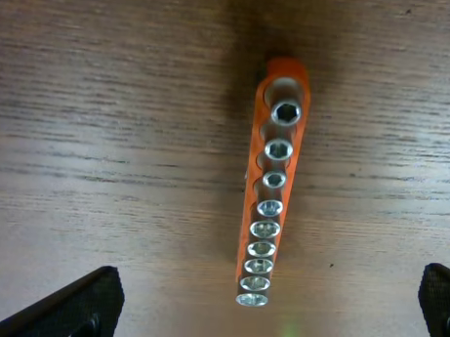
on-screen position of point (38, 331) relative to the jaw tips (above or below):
below
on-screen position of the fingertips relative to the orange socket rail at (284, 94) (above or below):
below
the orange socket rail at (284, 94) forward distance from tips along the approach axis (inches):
0.6
